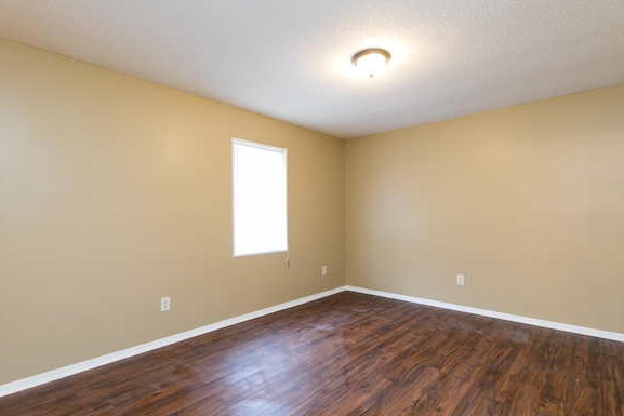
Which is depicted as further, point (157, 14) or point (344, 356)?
point (344, 356)

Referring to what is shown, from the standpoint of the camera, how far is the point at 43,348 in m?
2.28

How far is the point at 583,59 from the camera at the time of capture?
2421 mm

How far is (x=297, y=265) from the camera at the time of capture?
4.24 meters

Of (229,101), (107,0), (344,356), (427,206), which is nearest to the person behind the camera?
(107,0)

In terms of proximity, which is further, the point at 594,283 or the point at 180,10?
the point at 594,283

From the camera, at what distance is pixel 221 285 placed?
337 cm

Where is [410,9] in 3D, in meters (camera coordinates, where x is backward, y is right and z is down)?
(-1.83, 0.60, -1.22)

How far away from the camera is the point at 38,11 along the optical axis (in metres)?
1.87

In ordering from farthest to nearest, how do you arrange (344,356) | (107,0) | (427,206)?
1. (427,206)
2. (344,356)
3. (107,0)

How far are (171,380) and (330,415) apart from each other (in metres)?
1.24

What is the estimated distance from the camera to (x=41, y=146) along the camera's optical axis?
230cm

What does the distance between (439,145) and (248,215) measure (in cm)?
271

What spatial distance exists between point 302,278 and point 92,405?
8.71 ft

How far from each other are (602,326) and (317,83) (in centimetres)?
370

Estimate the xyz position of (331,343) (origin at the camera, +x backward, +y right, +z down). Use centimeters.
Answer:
(-293, 19, 131)

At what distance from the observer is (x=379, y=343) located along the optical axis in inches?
115

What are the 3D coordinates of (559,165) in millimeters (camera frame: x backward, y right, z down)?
(-3200, 2660, -454)

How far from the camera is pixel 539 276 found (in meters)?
3.31

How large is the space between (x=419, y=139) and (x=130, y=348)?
13.6 ft

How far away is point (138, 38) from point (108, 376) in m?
2.53

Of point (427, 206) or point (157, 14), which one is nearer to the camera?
point (157, 14)

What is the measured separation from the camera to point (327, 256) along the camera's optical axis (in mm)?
4706
